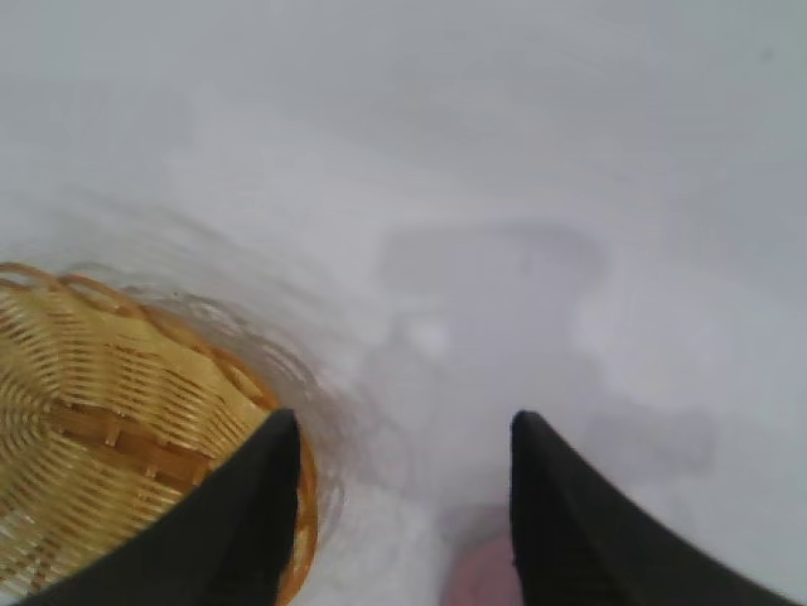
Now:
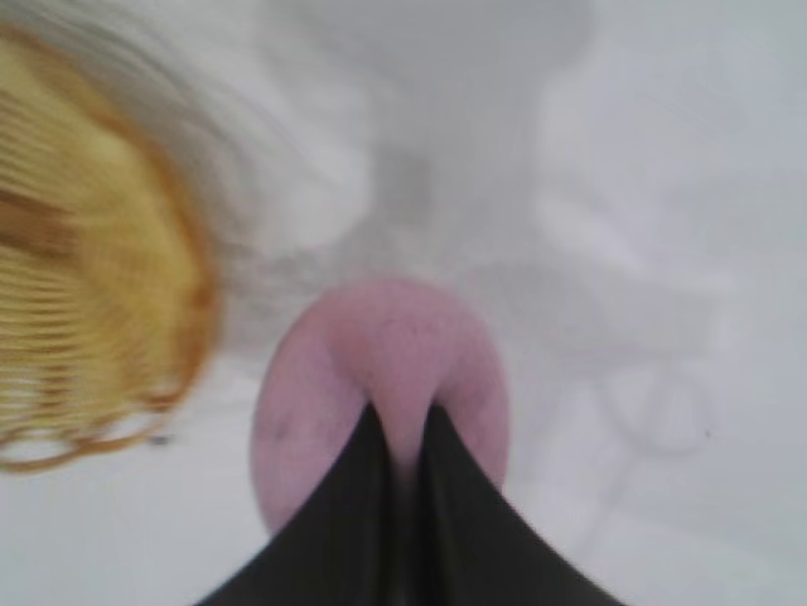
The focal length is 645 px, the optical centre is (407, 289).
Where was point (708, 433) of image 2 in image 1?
out of view
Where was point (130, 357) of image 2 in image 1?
hidden
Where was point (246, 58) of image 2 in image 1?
[343, 345]
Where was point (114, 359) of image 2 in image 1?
hidden
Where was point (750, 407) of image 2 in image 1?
out of view
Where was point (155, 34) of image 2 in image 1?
[282, 333]
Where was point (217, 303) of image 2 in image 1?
[315, 529]
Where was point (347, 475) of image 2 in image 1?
on the gripper
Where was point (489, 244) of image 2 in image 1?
hidden
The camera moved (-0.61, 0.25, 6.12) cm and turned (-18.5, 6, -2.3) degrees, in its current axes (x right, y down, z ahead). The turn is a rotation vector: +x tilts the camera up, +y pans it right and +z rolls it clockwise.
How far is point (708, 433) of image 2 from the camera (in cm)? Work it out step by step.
In image 1: out of view, so can't triangulate
Depth by eye ≈ 20.0 cm
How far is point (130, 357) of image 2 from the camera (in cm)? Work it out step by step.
In image 1: hidden, so can't triangulate
Depth by eye ≈ 18.7 cm
